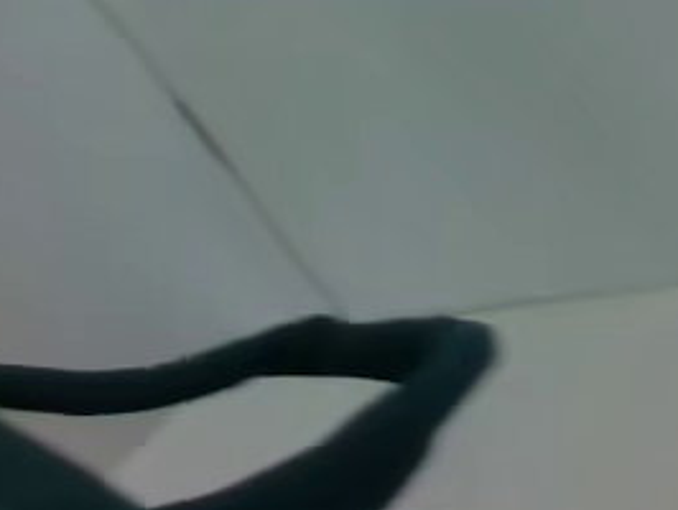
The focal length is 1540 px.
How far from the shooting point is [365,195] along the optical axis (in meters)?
0.690

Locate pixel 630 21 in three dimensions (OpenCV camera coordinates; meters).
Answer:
(0.098, -0.079, 0.515)

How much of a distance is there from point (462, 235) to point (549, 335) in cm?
6.8

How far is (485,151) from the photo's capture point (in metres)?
0.613

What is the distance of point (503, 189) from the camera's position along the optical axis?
622 millimetres

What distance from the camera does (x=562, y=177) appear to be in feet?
1.948

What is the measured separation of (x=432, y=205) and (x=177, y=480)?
0.619ft

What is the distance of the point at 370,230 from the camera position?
0.706 metres

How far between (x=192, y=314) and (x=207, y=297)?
2.8cm

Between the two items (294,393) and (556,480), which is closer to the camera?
(556,480)

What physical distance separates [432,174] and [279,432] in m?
0.148

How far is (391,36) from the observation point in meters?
0.603

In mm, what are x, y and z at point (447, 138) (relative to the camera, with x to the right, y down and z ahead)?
(44, -47, 624)

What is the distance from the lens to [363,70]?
0.629 metres

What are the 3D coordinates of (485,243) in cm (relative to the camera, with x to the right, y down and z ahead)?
(6.2, -0.5, 65.5)

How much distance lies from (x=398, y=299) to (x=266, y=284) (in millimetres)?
81

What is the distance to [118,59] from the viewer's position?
73.3 cm

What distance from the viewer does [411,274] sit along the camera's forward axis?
708 millimetres

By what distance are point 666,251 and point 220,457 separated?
0.251m
